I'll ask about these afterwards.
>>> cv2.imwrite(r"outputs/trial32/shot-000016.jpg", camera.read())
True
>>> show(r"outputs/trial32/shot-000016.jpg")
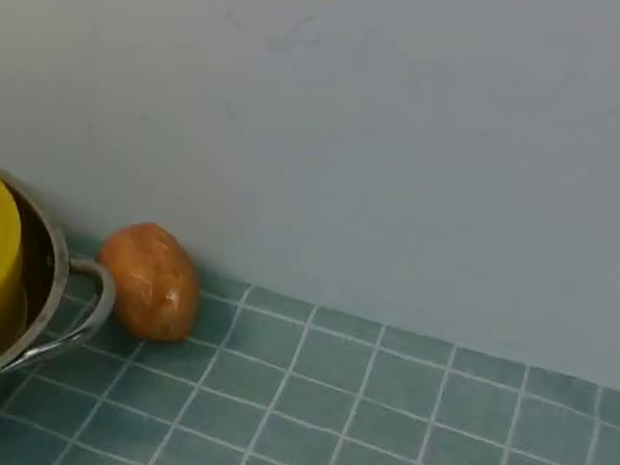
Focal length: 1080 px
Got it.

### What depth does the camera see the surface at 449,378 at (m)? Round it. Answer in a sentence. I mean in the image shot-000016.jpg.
It's about 0.70 metres away.

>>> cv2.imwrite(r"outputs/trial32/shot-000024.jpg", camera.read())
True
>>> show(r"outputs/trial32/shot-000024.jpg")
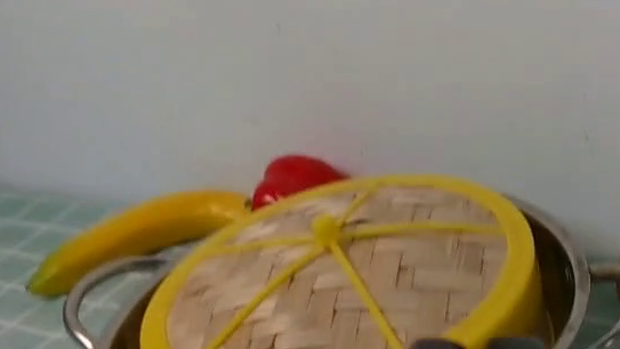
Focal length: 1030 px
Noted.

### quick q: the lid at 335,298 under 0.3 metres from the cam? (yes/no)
No.

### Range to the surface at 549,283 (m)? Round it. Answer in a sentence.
I'd estimate 0.57 metres.

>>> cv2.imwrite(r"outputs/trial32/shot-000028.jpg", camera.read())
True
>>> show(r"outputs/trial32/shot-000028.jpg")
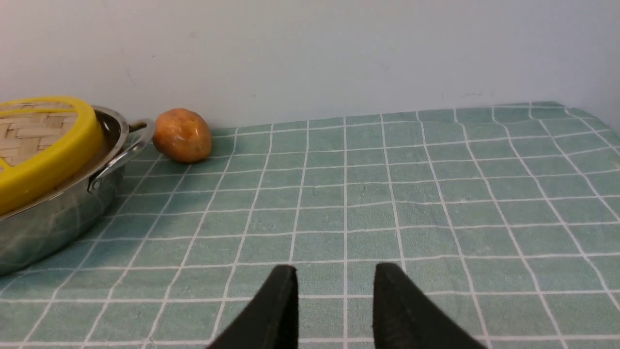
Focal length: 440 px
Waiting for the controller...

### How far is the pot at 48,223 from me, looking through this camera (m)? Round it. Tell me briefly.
Looks like 0.38 metres.

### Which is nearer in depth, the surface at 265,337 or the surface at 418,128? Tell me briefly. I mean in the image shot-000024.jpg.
Should be the surface at 265,337.

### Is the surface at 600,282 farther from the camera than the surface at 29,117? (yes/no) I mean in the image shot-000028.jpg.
No.

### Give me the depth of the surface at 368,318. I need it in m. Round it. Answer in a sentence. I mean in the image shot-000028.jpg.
It's about 0.32 metres away.

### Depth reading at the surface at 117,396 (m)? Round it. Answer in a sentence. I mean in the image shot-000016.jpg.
Its depth is about 0.64 metres.

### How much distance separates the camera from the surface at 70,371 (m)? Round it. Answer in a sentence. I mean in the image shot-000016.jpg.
That's 0.66 metres.

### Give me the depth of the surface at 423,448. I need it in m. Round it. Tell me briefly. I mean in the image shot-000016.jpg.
Close to 0.65 metres.

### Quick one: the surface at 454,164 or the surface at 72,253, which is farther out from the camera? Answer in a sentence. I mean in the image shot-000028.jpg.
The more distant is the surface at 454,164.

